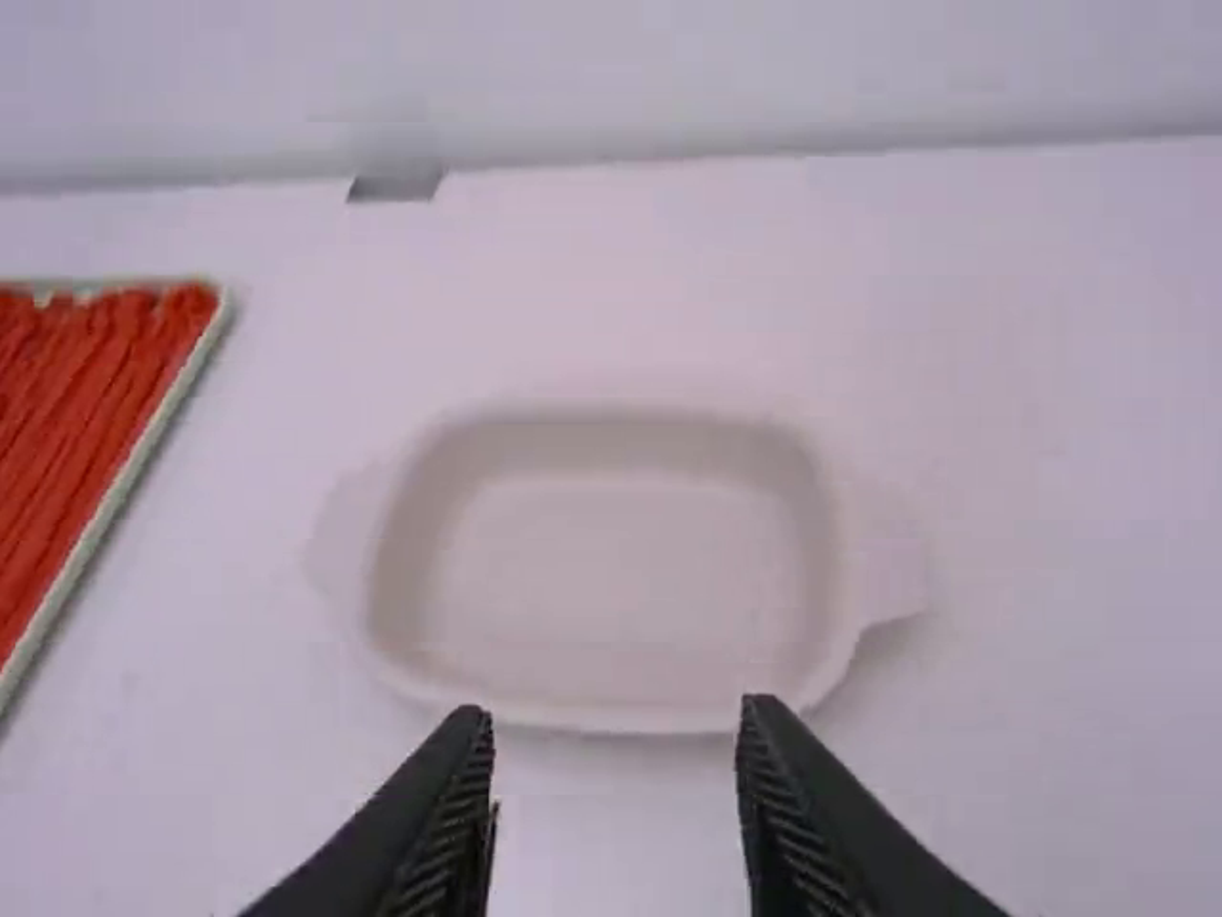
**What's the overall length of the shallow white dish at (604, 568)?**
22.0 cm

